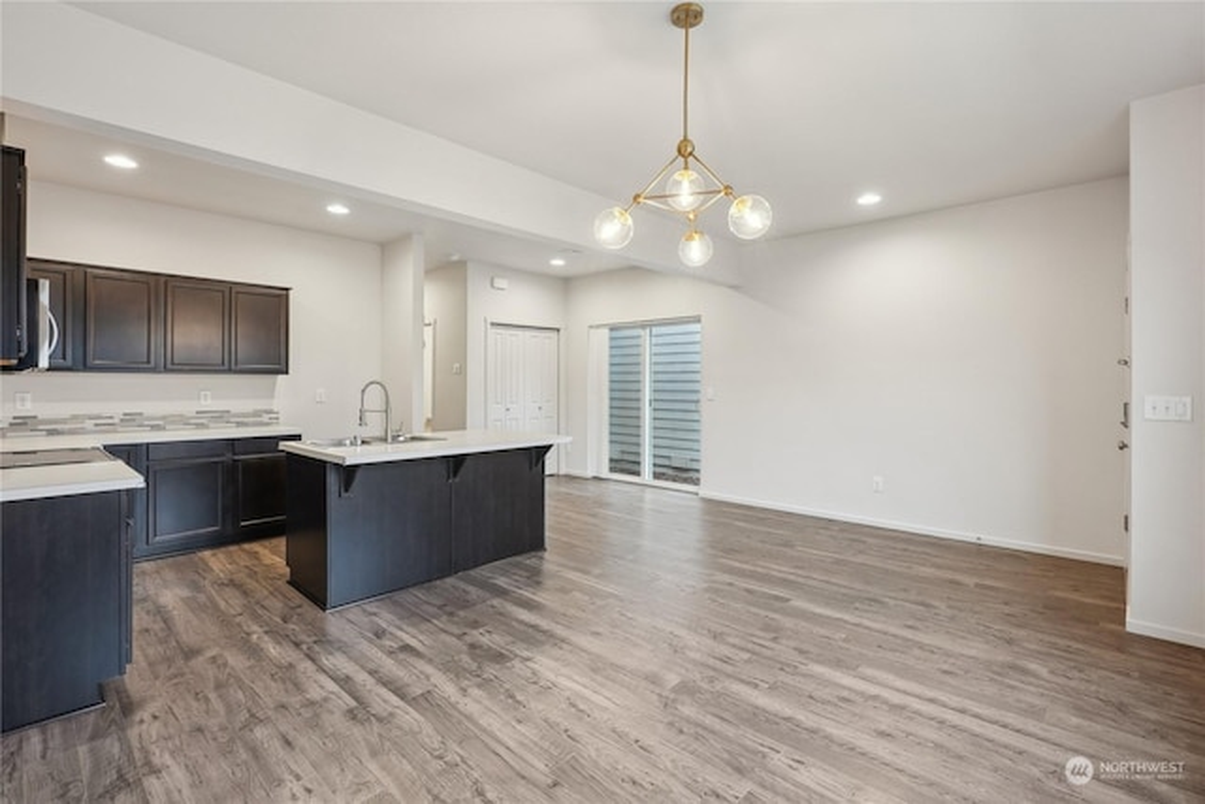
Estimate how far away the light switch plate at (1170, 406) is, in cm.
290.2
